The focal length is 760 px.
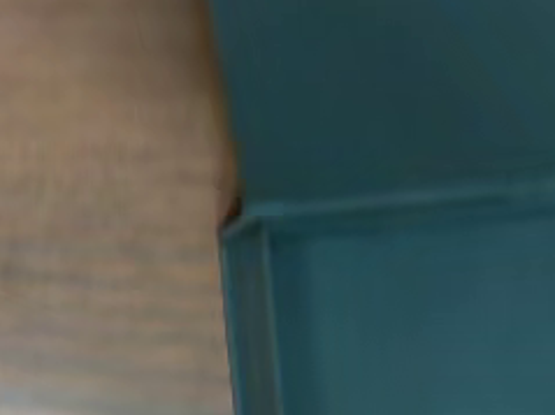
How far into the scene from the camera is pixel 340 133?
0.789 feet

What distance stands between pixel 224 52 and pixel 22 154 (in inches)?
3.73

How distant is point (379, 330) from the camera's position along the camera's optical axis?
1.014ft

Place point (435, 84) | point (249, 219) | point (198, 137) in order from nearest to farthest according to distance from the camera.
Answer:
point (249, 219) < point (435, 84) < point (198, 137)

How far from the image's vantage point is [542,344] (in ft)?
1.053

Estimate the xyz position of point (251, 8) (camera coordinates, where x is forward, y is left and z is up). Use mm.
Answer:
(270, 10, 69)

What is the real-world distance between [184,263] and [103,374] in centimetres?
5.5

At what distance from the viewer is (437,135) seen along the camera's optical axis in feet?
0.796

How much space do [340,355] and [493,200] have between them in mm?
99

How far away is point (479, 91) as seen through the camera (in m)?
0.255

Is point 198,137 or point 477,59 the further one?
point 198,137

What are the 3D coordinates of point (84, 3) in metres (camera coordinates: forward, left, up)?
(0.302, 0.078, 0.082)

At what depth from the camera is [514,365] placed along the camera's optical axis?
1.043 ft

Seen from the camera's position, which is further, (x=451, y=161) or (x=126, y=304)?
(x=126, y=304)

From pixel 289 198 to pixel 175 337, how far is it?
0.327ft

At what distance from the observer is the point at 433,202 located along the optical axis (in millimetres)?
230

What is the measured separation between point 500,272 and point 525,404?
5.4cm

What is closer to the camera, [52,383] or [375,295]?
[52,383]

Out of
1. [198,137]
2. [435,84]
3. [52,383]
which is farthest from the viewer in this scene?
[198,137]

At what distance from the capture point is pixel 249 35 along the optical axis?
262 millimetres

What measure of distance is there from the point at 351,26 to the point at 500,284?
12.4cm

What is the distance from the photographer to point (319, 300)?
1.003 feet

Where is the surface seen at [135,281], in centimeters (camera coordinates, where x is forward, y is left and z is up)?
(29.5, 5.7, -3.0)
